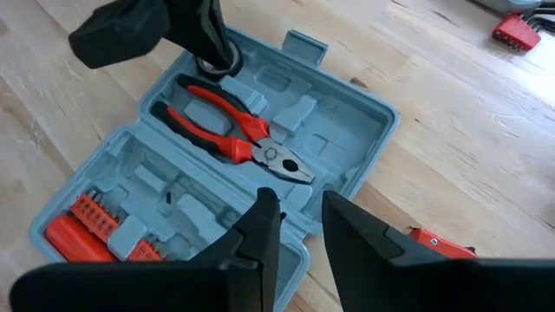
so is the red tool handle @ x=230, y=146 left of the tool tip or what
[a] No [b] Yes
[b]
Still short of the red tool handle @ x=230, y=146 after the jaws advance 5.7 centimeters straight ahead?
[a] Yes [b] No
[a]
